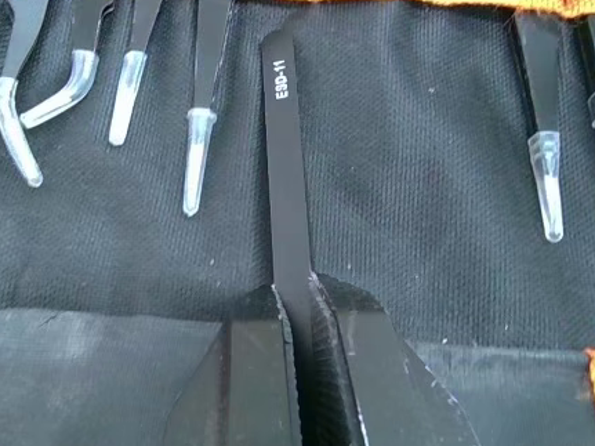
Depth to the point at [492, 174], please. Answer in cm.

The range from the camera to the point at [492, 174] is 12.3cm.

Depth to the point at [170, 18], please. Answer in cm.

The range from the camera to the point at [170, 18] is 13.0cm.

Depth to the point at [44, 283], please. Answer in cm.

The range from the camera to the point at [44, 283] is 10.9cm.

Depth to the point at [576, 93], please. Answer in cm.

The range from the camera to the point at [576, 93] is 13.2cm.

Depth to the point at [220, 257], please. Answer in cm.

The range from the camera to the point at [220, 257] is 11.4cm.

